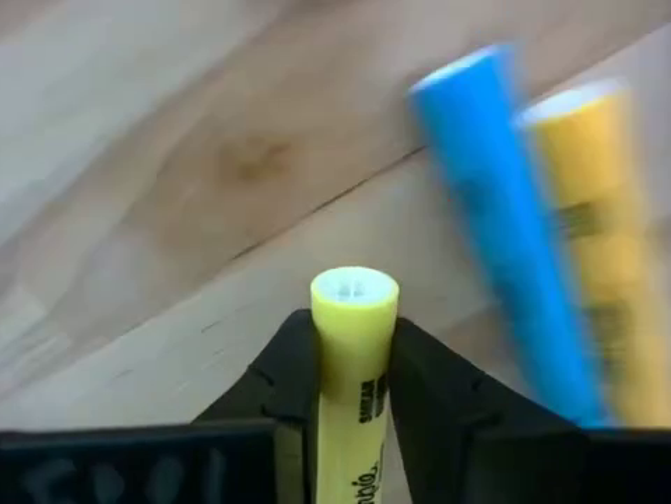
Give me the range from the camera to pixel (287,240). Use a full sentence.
In this image, the depth of pixel (287,240) is roughly 111 mm.
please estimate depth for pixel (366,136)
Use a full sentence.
Pixel (366,136) is at a depth of 103 mm.
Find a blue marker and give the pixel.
(508,223)
